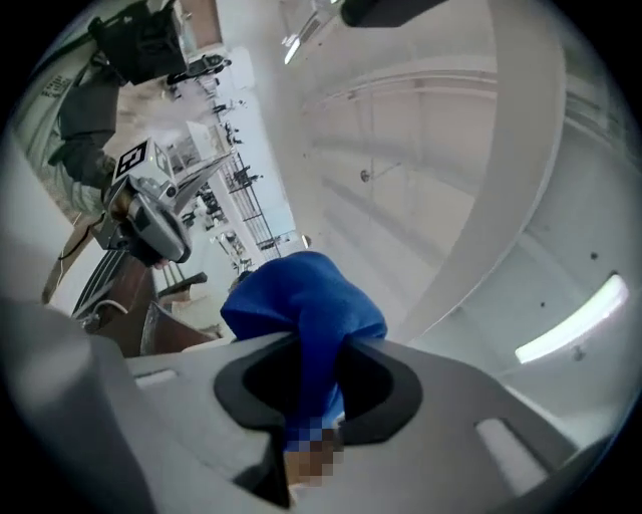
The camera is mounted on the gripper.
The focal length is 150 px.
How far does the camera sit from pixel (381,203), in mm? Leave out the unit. 2693
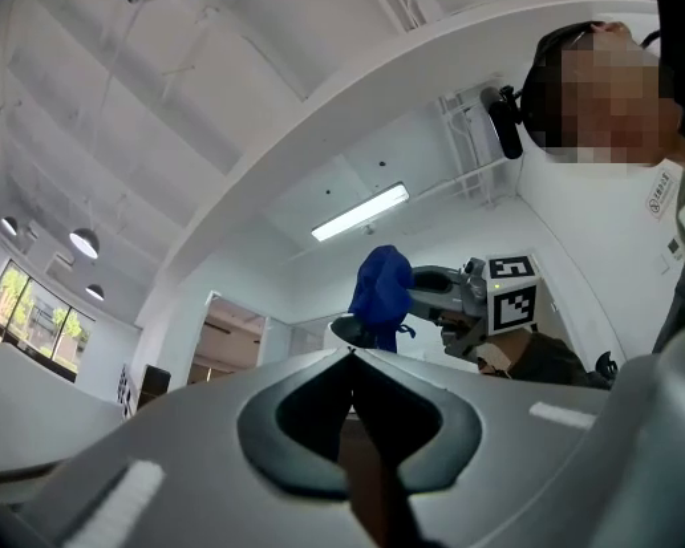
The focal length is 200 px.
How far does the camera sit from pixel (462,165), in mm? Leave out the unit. 2110
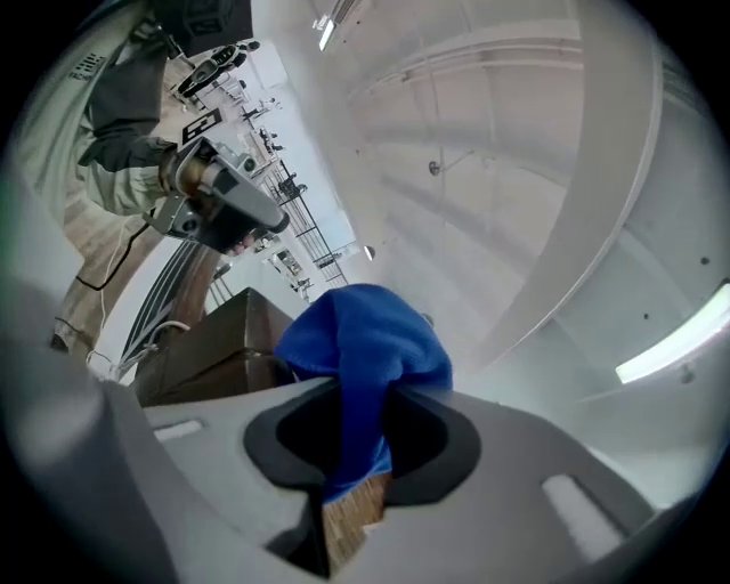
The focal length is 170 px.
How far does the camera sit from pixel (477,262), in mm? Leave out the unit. 2567
